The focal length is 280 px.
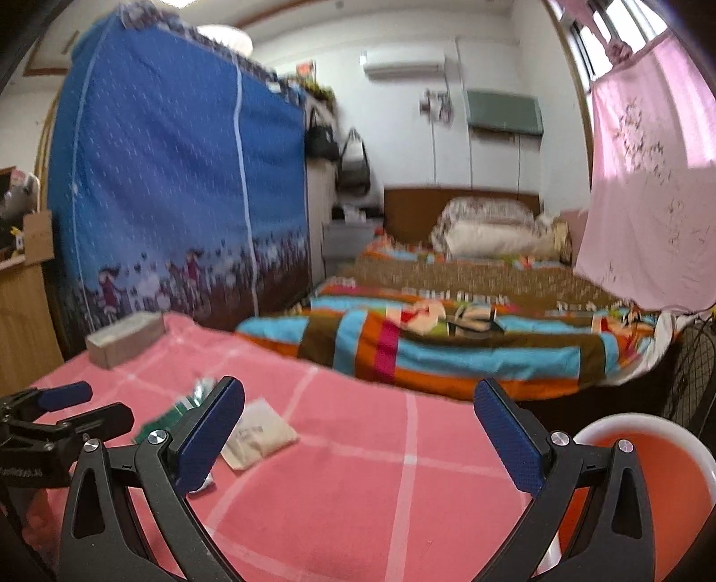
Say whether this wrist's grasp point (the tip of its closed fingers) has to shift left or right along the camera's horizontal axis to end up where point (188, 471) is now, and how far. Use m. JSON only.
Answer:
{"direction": "left", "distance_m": 0.050}

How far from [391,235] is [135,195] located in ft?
6.604

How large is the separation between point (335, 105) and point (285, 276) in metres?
1.947

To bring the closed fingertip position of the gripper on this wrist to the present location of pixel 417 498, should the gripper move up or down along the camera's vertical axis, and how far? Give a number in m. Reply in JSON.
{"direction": "down", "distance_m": 0.091}

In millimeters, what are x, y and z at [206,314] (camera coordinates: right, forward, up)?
(-579, 967, -60)

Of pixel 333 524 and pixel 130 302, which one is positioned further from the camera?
pixel 130 302

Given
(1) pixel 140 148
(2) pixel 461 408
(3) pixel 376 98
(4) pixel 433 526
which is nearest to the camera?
(4) pixel 433 526

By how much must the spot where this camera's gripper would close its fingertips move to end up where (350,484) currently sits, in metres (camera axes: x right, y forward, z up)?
(-0.004, 0.022, -0.085)

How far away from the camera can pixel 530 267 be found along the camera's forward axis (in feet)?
4.551

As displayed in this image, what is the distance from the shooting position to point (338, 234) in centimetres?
213.6

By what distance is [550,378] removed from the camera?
1.385ft

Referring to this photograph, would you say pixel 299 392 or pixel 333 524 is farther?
pixel 299 392

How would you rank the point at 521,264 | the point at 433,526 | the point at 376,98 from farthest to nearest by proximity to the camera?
the point at 376,98, the point at 521,264, the point at 433,526

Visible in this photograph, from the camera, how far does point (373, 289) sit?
978 mm

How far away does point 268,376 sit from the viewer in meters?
0.266

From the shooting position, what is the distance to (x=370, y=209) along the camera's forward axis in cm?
232.8

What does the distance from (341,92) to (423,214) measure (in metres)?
1.529

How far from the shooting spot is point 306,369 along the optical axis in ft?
0.936

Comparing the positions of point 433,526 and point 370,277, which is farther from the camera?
point 370,277

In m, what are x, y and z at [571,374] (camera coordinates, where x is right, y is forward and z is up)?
(0.430, 0.407, -0.149)

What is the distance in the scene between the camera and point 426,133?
212.5cm

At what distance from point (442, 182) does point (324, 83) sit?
5.303 feet

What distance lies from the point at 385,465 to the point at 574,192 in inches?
84.06

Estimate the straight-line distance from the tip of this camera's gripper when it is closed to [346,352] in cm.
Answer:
40.2

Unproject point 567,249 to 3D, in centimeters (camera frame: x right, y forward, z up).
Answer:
(151.5, 151.4, 35.3)

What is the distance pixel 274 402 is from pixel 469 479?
0.176 m

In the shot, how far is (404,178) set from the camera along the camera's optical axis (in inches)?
91.18
